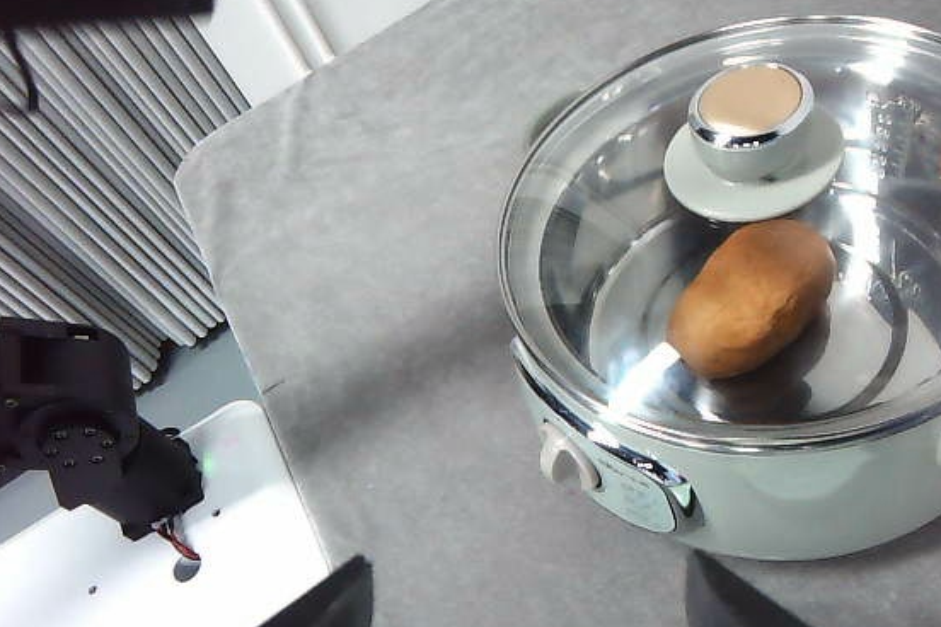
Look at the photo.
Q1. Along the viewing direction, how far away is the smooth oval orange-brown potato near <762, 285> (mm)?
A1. Around 360mm.

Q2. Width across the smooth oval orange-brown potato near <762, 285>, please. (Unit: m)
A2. I'd put it at 0.058m.

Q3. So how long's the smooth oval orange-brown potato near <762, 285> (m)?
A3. 0.088m or so.

